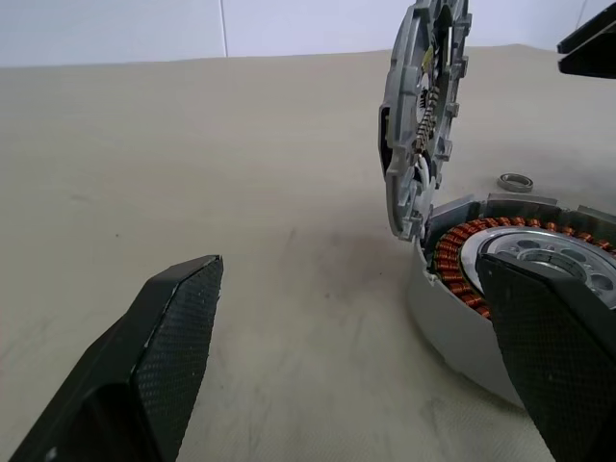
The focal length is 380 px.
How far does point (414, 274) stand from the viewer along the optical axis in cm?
13.5

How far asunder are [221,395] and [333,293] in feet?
0.20

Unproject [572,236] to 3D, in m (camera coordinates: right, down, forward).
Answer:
(0.103, 0.002, 0.147)

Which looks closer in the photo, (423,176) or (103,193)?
(423,176)

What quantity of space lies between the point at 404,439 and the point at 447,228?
0.09 meters

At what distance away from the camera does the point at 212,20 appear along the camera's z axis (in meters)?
0.61

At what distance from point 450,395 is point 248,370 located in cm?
6.5

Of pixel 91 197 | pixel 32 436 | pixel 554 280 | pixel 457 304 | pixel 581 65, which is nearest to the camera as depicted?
pixel 32 436

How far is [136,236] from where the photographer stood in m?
0.19

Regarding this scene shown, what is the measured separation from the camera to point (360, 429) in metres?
0.11

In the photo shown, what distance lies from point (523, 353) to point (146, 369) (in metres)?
0.07

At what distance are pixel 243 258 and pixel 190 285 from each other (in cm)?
9.8

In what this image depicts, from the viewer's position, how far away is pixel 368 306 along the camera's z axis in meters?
0.15

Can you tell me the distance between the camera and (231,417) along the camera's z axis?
4.48 inches

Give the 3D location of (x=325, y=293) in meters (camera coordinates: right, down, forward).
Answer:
(0.008, 0.025, 0.158)

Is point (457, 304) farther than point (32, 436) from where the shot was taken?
Yes

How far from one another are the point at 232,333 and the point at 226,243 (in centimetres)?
5.8

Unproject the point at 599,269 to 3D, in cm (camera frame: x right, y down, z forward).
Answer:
(10.1, 1.3, 13.1)

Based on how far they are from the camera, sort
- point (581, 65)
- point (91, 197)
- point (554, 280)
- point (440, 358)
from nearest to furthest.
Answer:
point (554, 280) < point (440, 358) < point (581, 65) < point (91, 197)

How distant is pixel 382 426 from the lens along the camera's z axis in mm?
111

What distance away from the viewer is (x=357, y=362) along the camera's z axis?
130 mm

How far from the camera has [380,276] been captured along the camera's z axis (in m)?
0.17
